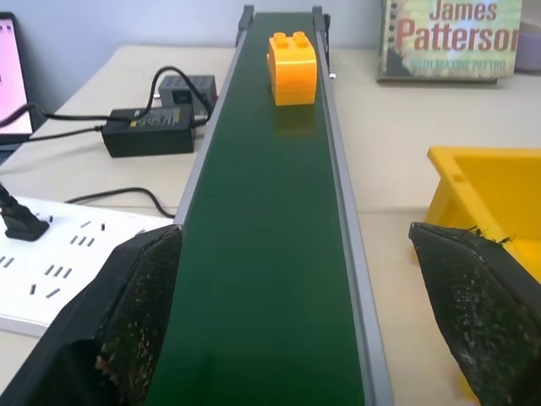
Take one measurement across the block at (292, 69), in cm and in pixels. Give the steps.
True size ≈ 5.9 cm
Edge pixels: (290, 35), (295, 104)
Size in the image = sqrt((295 - 290)^2 + (104 - 35)^2) = 69 px
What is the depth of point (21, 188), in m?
0.323
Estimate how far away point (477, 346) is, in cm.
7.1
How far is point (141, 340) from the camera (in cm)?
6.8
